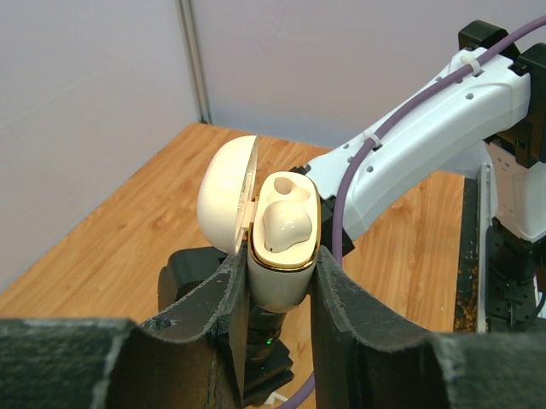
pixel (118, 210) depth:
0.771 m
distance from camera to pixel (14, 92):
0.577 m
pixel (404, 329) compared to pixel (3, 250), nearer:
pixel (404, 329)
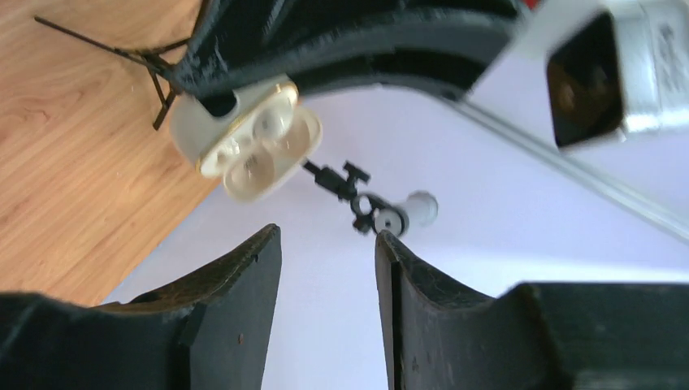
pixel (296, 351) depth:
0.574 m
distance from camera to pixel (519, 247):
0.653 m
pixel (289, 30) compared to pixel (356, 92), nearer:
pixel (289, 30)
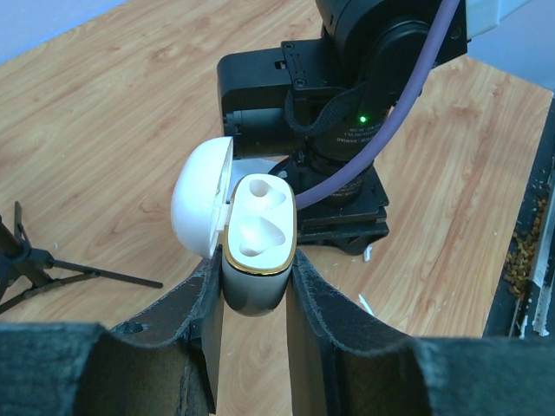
pixel (306, 357) depth:
0.093 m
distance from camera to pixel (283, 195):
0.136 m
pixel (354, 183) compared to pixel (270, 129), nearer:
pixel (270, 129)
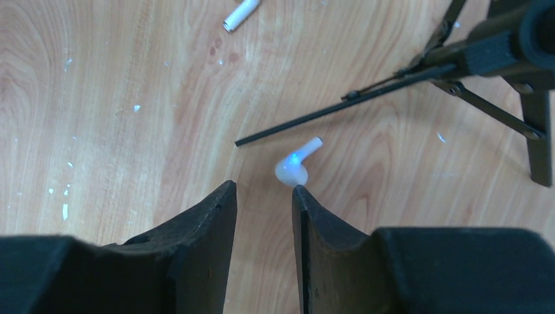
pixel (36, 87) depth:
0.144 m
distance from camera to pixel (139, 224):
0.159 m
